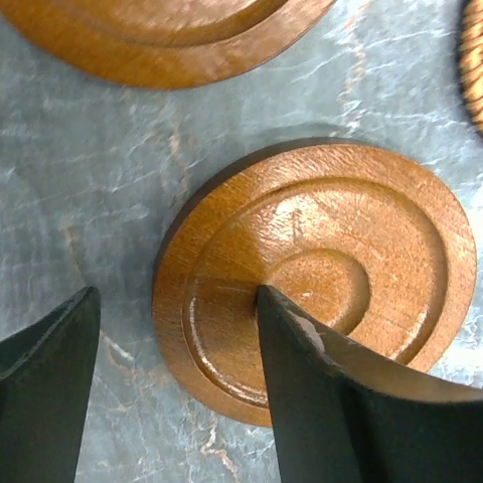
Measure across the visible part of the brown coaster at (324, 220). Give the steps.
True size ≈ 10.8 cm
Opposite edges: (155, 326), (465, 218)
Size in the image = √((465 − 155)² + (326 − 218)²) = 328 px
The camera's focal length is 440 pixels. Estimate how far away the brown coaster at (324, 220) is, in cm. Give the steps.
Distance from the camera = focal length × true size ÷ size in the image = 440 × 10.8 ÷ 328 = 14.5 cm
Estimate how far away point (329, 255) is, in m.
0.14
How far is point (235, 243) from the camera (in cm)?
14.0
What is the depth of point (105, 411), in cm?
17.3
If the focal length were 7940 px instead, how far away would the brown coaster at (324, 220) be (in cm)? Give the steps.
Distance from the camera = focal length × true size ÷ size in the image = 7940 × 10.8 ÷ 328 = 261.4 cm
